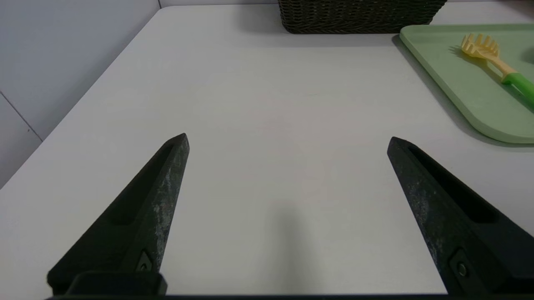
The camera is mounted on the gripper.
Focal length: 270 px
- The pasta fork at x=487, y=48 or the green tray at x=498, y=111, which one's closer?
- The green tray is closer.
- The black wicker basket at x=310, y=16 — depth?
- It's roughly 40.6 cm from the lens.
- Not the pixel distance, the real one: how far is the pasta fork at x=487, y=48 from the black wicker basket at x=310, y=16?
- That's roughly 24.7 cm.
